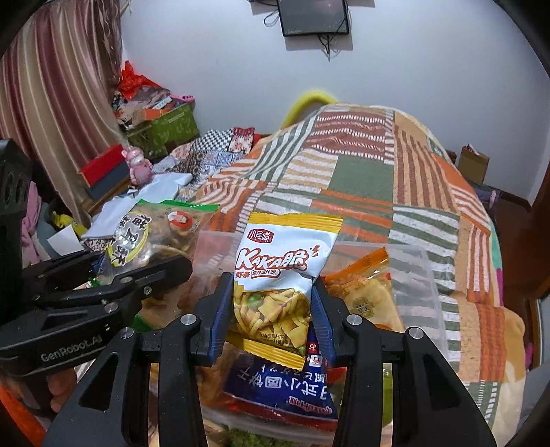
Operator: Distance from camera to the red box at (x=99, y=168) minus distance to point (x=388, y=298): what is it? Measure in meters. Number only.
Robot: 0.663
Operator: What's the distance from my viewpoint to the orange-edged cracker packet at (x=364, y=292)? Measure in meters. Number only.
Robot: 0.126
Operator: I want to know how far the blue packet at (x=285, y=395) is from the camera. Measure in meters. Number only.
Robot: 0.101
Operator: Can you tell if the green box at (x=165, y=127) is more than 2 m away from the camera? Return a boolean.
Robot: False
